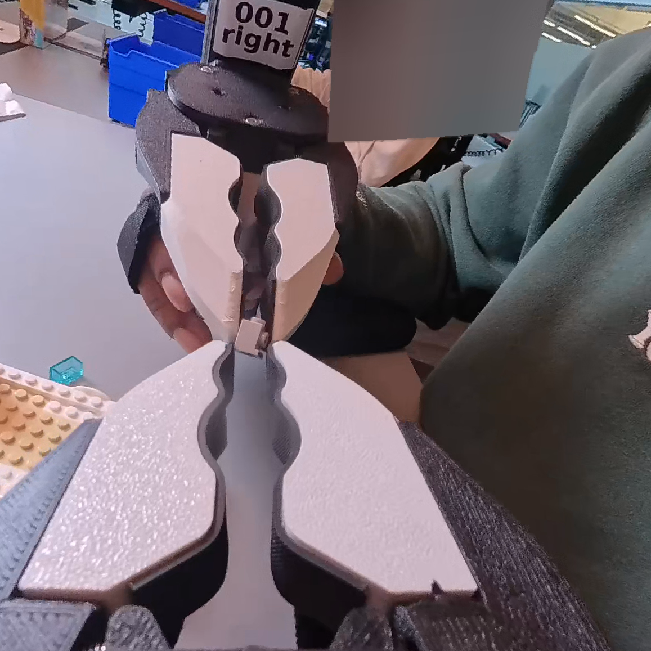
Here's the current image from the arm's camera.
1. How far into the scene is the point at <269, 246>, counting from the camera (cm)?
Close to 16.4 cm.
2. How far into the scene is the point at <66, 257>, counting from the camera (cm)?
Close to 32.0 cm.
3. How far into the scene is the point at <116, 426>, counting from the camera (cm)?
Close to 8.5 cm.
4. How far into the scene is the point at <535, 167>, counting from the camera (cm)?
Close to 35.1 cm.
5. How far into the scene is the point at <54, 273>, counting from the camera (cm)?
Close to 30.0 cm.
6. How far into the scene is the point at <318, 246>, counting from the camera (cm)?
Close to 16.6 cm.
